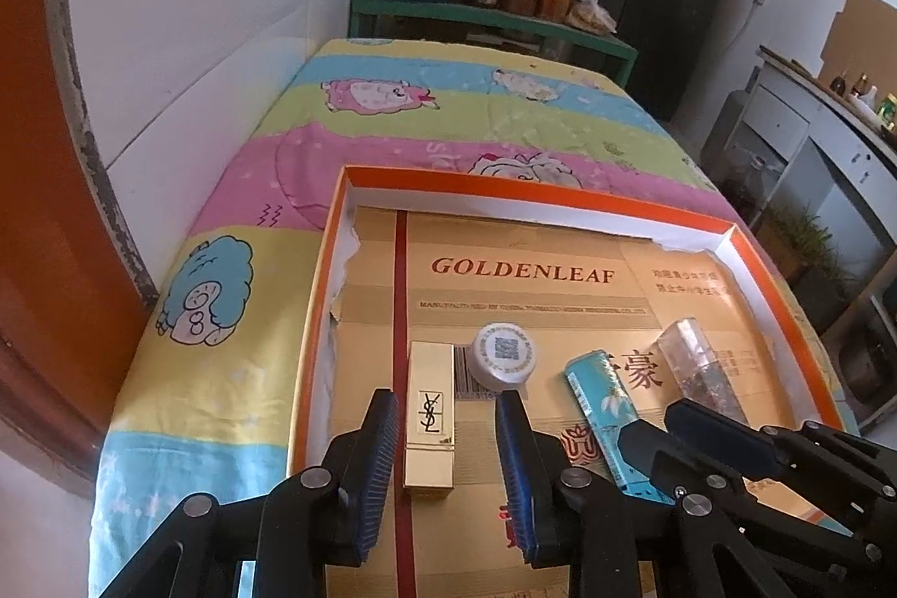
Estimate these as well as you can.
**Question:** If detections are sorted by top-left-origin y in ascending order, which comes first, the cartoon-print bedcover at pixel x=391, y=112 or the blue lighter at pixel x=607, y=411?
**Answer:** The cartoon-print bedcover.

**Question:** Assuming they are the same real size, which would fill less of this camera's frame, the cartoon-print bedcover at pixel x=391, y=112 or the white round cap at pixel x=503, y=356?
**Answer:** The cartoon-print bedcover.

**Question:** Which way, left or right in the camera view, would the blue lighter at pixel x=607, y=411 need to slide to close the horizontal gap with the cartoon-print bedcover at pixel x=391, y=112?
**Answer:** Left.

